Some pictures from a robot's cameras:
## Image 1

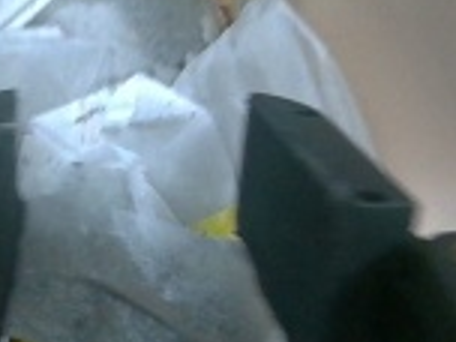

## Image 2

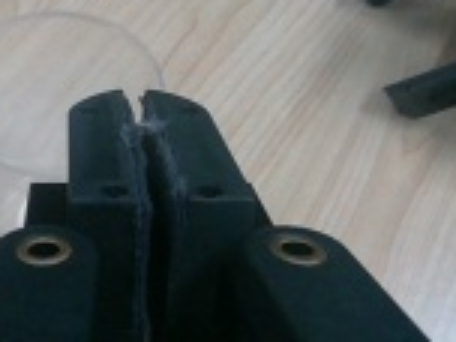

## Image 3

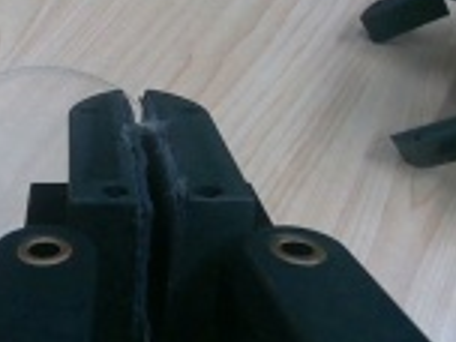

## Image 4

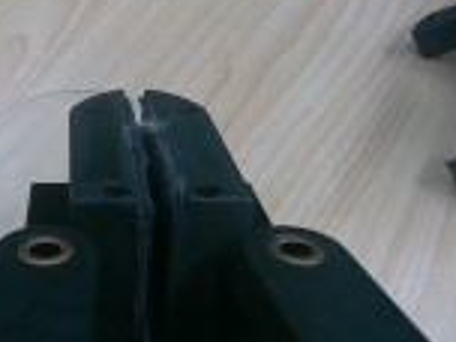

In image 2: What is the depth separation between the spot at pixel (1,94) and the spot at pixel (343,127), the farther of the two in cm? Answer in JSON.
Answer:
{"result_cm": 12.0}
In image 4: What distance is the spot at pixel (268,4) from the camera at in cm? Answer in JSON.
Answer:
{"result_cm": 36.6}
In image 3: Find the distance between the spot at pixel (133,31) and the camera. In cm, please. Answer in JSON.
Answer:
{"result_cm": 34.8}
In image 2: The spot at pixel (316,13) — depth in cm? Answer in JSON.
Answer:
{"result_cm": 39.3}
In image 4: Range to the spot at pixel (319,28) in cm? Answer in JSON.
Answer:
{"result_cm": 36.4}
